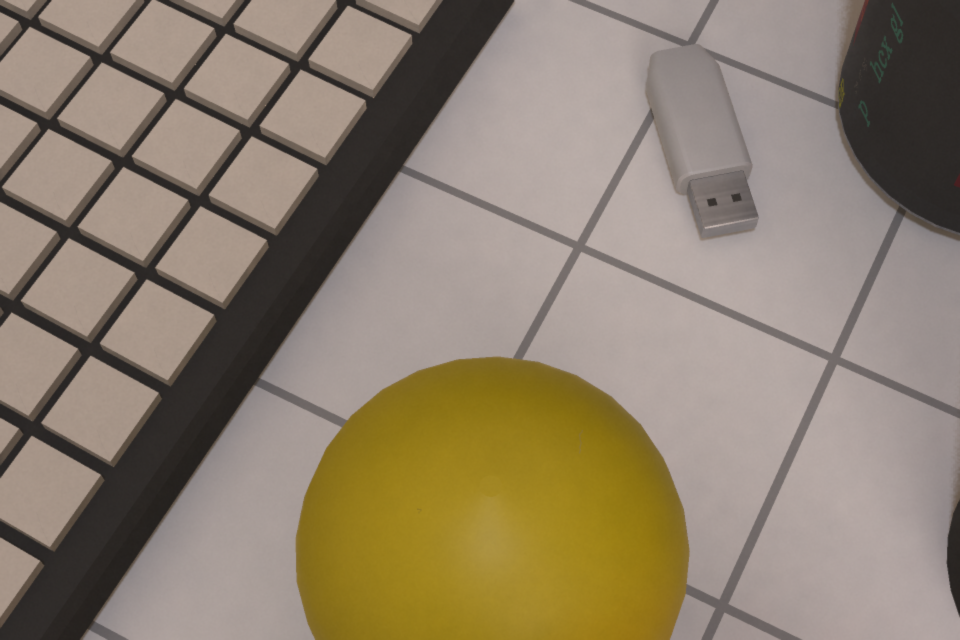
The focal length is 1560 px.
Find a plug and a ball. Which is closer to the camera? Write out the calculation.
Plug: at (702, 138), depth: about 33.0 cm
Ball: at (492, 514), depth: about 23.4 cm
Comparison: 23.4 < 33.0
Closer: ball
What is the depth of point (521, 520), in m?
0.234
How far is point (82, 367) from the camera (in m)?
0.300
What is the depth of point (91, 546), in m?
0.288
